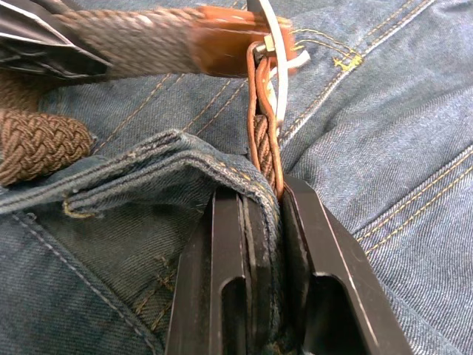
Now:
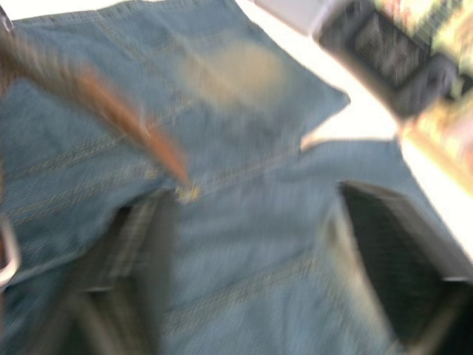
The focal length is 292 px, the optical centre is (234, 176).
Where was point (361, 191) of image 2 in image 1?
on the gripper
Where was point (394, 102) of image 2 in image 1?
out of view
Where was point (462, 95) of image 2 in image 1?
out of view
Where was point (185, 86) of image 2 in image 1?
out of view
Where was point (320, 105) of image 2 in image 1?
out of view
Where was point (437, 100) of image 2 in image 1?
out of view
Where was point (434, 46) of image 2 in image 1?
out of view
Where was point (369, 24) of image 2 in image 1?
out of view
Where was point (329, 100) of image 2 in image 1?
out of view
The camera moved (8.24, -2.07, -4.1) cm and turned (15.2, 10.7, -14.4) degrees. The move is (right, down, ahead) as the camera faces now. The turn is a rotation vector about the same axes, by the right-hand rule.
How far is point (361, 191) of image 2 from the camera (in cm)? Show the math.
Match in image 1: it moves with the camera, so can't triangulate
Estimated depth ≈ 9.0 cm
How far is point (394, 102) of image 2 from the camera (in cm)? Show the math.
Match in image 1: out of view, so can't triangulate
Estimated depth ≈ 49.0 cm
